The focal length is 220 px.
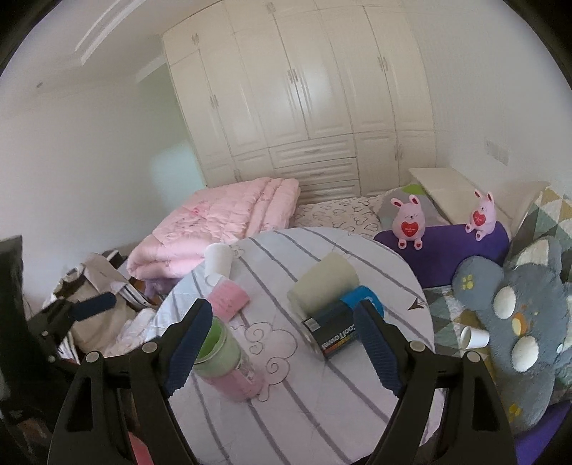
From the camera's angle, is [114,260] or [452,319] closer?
[452,319]

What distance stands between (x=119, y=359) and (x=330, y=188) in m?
2.100

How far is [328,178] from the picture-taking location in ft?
6.439

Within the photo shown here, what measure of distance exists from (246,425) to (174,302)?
33.1 cm

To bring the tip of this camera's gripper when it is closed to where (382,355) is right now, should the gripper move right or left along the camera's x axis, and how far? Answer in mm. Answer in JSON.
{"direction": "right", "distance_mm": 41}

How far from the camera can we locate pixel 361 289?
0.292 meters

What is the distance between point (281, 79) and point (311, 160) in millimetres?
805

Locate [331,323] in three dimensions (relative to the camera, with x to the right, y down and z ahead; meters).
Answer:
(0.063, 0.099, 0.264)

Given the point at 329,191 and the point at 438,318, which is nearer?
the point at 438,318

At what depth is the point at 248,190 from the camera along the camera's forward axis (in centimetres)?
148.2

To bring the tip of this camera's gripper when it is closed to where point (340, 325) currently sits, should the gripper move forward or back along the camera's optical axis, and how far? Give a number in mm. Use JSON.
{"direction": "forward", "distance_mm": 132}

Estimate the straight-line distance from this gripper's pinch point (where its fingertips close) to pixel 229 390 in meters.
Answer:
0.181

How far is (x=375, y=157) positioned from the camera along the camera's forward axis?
1732 mm

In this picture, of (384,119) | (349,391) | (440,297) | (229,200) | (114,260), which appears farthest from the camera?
(114,260)

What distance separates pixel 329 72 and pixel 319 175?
0.974 meters

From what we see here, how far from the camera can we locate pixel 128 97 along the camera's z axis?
1909mm

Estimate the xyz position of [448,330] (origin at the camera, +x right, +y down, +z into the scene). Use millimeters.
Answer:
(521, 268, 507)

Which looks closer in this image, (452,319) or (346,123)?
(452,319)

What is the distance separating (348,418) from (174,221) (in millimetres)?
1465

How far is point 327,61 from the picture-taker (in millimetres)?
1321

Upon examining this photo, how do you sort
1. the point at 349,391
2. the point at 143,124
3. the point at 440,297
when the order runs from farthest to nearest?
1. the point at 143,124
2. the point at 440,297
3. the point at 349,391

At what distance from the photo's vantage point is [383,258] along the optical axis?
41.4 centimetres

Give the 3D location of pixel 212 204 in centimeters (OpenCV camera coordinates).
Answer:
(-47.6, -27.7, 144.1)

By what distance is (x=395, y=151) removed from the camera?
1.642m

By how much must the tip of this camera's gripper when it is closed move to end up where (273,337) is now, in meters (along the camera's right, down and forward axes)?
(-0.015, 0.111, 0.203)

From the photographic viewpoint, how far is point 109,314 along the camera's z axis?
0.727 m

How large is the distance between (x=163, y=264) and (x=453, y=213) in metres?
1.561
